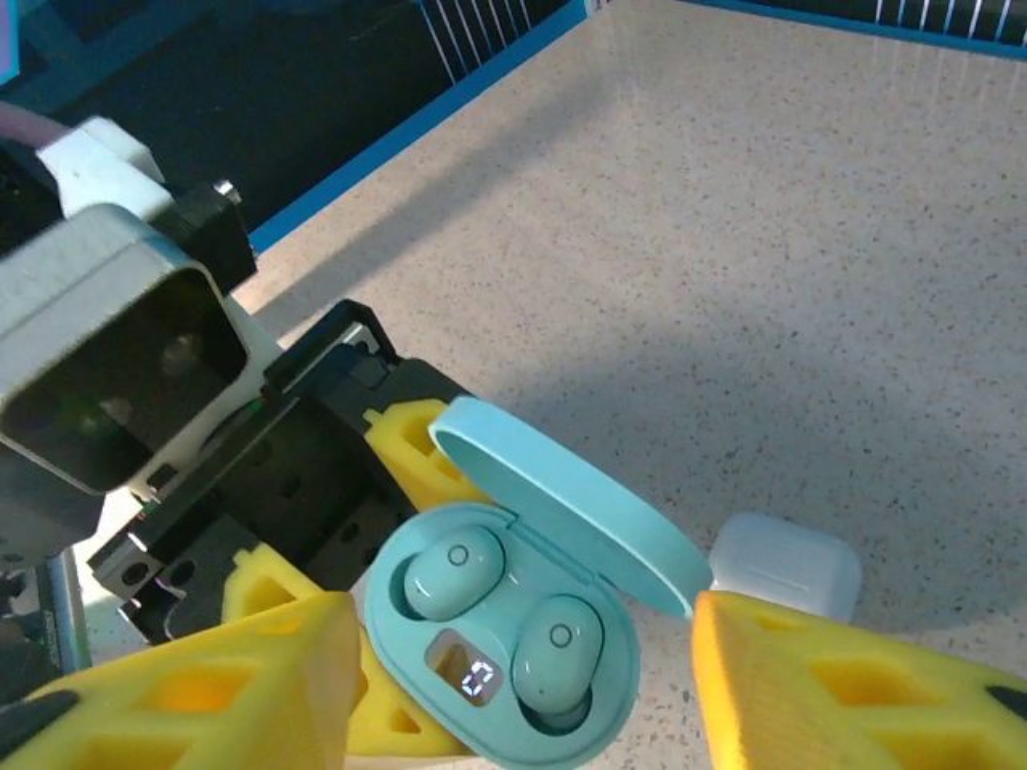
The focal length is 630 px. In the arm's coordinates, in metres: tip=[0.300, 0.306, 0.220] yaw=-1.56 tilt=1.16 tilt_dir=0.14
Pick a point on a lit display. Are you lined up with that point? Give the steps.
Lit display: pixel (478, 674)
Where the gripper would land if lowered straight down: (569, 672)
Gap right in the image ≈ -0.018 m
Gap up in the image ≈ 0.002 m
Image right, in the arm's axes = (cos(yaw), sin(yaw)) = (cos(-1.56), sin(-1.56)) = (0.011, -1.000)
Image up, in the arm's axes = (-sin(yaw), cos(yaw)) = (1.000, 0.011)
Move = gap right × image right + gap up × image up = -0.018 × (0.011, -1.000) + 0.002 × (1.000, 0.011) = (0.002, 0.018) m
Goal = tip + move = (0.300, 0.306) + (0.002, 0.018) = (0.302, 0.324) m
Distance to move = √(0.002² + 0.018²) = 0.018 m
Lined up (within 0.02 m)? 0.018 < 0.02, so yes
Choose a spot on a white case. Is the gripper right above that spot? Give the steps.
White case: pixel (783, 565)
Where the gripper would land if lowered straight down: (569, 672)
Gap right in the image ≈ 0.059 m
Gap up in the image ≈ 0.077 m
Image right, in the arm's axes = (cos(yaw), sin(yaw)) = (cos(-1.56), sin(-1.56)) = (0.011, -1.000)
Image up, in the arm's axes = (-sin(yaw), cos(yaw)) = (1.000, 0.011)
Move = gap right × image right + gap up × image up = 0.059 × (0.011, -1.000) + 0.077 × (1.000, 0.011) = (0.078, -0.058) m
Goal = tip + move = (0.300, 0.306) + (0.078, -0.058) = (0.378, 0.248) m
Distance to move = √(0.078² + (-0.058)²) = 0.097 m
Lined up (within 0.02 m)? 0.097 ≥ 0.02, so no
